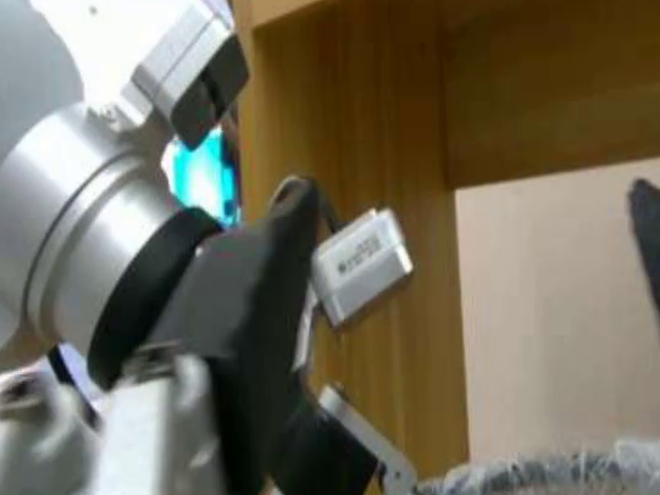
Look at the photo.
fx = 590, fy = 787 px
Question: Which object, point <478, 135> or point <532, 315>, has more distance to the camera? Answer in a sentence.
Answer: Point <532, 315> is further away.

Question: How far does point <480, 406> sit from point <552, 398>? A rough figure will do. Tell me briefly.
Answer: Estimated: 14 cm.

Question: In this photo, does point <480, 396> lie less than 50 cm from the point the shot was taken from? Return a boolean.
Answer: False

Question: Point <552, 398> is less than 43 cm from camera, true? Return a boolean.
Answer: False

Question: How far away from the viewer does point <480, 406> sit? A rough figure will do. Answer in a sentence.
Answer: I'd say 110 cm.

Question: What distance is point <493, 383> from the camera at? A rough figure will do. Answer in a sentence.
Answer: I'd estimate 108 cm.

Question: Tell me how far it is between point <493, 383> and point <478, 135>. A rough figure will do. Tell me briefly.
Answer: Close to 43 cm.

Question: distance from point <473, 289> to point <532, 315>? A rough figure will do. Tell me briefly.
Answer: About 12 cm apart.

